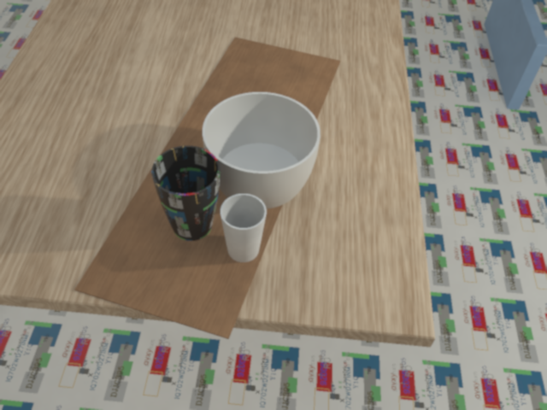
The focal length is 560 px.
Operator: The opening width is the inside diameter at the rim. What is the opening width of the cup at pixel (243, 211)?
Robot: 5.4 cm.
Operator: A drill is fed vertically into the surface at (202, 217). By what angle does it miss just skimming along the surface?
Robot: 8°.
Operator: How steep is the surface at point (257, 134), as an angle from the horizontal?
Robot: 73°.
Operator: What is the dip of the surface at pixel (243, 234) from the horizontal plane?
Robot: 85°.
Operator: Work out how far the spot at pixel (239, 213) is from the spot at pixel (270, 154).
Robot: 16.8 cm.
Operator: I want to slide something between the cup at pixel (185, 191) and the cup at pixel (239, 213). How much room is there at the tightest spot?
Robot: 1.4 cm.
